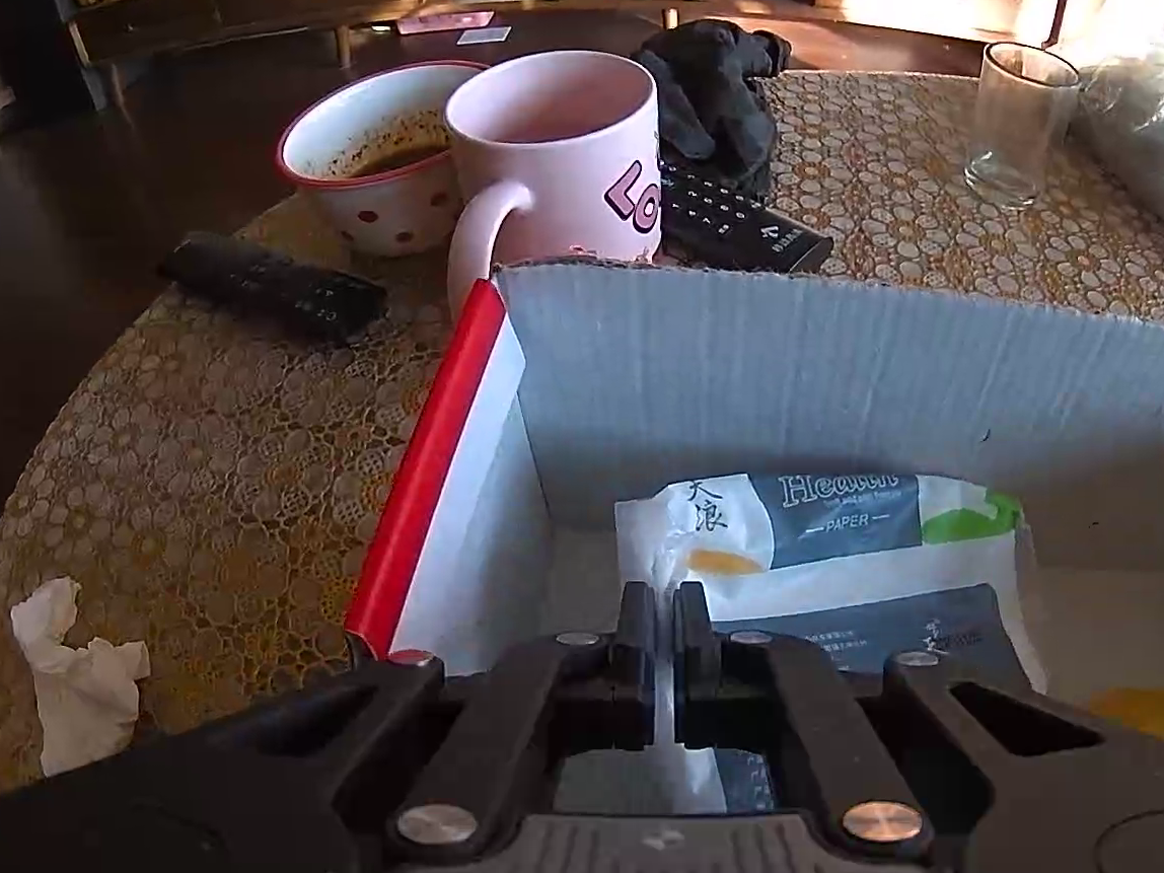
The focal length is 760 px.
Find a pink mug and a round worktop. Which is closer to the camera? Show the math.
Pink mug: at (558, 149), depth: about 24.6 cm
Round worktop: at (193, 443), depth: about 28.3 cm
Depths: 24.6 < 28.3
Closer: pink mug
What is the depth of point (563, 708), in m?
0.090
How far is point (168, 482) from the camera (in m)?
0.270
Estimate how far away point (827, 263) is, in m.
0.339
